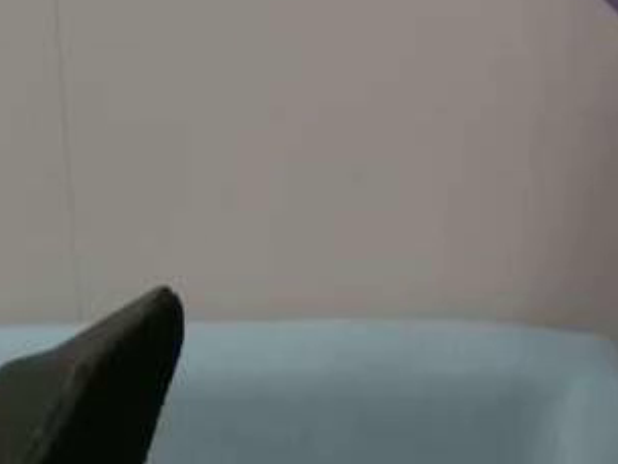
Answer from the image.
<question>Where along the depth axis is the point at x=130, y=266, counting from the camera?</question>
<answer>83.2 centimetres</answer>
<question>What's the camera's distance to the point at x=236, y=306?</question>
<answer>82.2 centimetres</answer>
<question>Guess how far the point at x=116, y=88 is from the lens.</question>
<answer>81.6 centimetres</answer>
